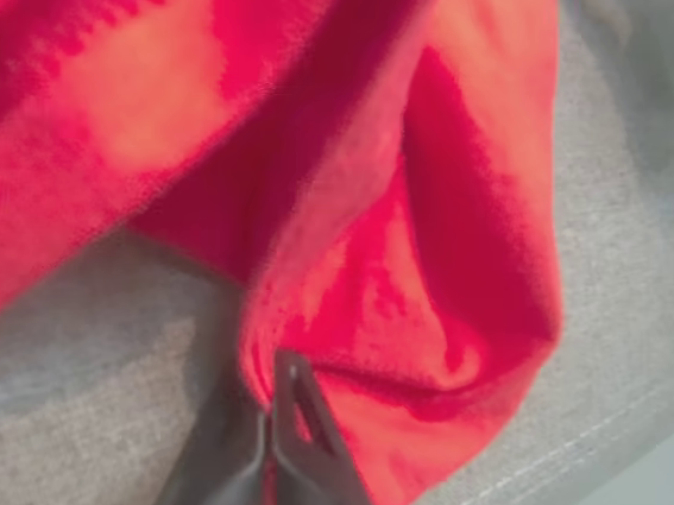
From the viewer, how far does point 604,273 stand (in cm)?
16.3

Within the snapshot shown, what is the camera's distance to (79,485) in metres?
0.076

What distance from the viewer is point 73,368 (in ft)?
0.264

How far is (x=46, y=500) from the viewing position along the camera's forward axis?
0.072 metres

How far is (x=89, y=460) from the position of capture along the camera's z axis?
0.077 m
